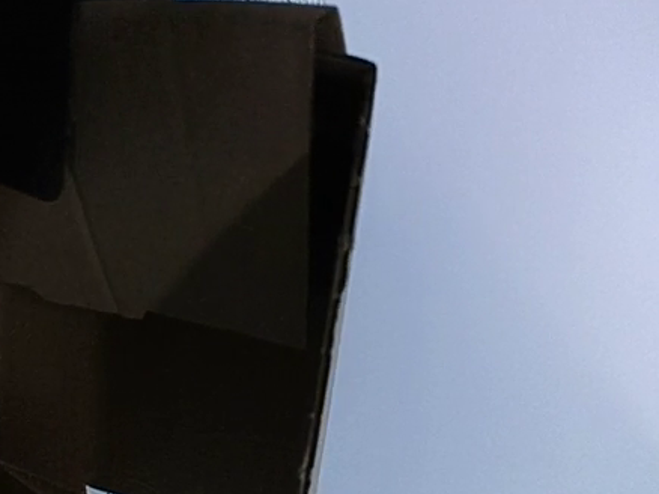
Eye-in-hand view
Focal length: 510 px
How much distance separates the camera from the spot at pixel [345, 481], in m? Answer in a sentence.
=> It's roughly 0.512m from the lens.
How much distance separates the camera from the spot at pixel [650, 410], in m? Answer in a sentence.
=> It's roughly 0.458m from the lens.
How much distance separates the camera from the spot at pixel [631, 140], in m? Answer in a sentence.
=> It's roughly 0.449m from the lens.
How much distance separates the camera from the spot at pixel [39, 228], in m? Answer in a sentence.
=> It's roughly 0.078m from the lens.
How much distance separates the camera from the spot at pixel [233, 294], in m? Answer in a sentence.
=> It's roughly 0.077m from the lens.
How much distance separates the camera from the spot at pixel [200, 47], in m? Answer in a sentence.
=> It's roughly 0.054m from the lens.
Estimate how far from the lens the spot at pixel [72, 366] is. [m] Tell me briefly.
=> Roughly 0.122m from the viewpoint.
